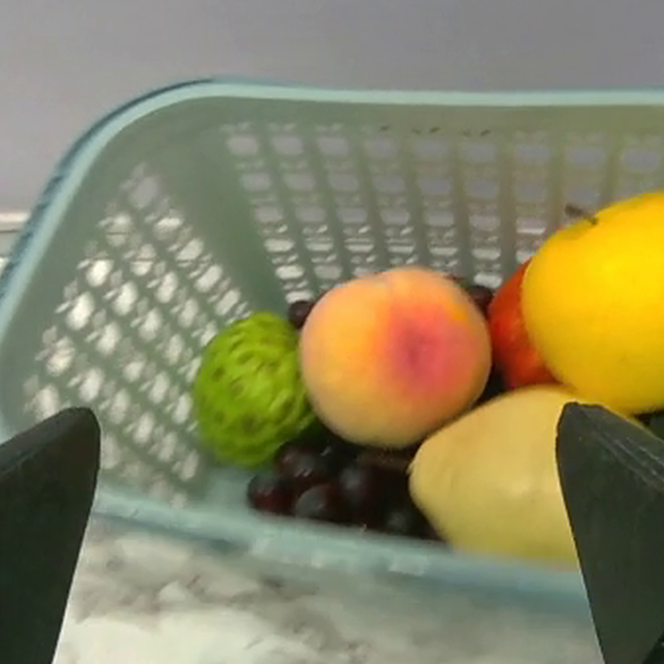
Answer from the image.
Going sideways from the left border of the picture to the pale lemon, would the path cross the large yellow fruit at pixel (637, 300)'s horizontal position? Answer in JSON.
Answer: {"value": "no"}
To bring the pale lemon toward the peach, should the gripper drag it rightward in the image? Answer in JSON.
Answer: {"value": "no"}
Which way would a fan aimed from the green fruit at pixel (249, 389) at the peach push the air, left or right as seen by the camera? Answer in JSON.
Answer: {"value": "right"}
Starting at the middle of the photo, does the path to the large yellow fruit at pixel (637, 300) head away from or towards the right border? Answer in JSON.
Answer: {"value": "towards"}
